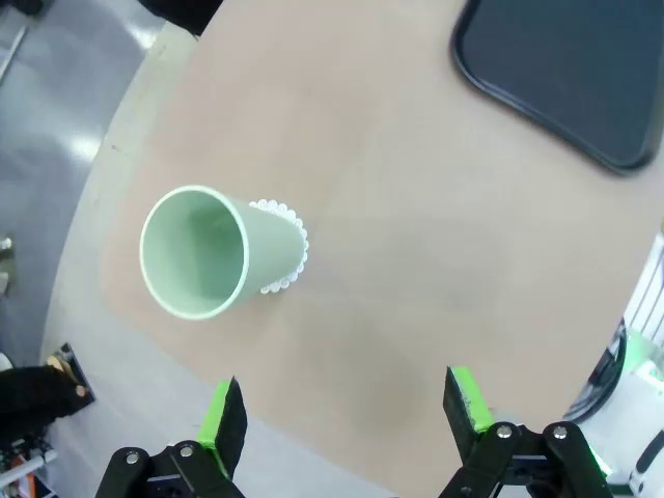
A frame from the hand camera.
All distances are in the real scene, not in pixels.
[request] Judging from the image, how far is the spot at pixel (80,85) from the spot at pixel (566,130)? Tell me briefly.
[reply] It's about 2.16 m.
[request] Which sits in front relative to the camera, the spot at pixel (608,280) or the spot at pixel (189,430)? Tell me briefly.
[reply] Should be the spot at pixel (608,280).
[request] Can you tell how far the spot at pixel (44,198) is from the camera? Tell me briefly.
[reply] Somewhere near 1.62 m.
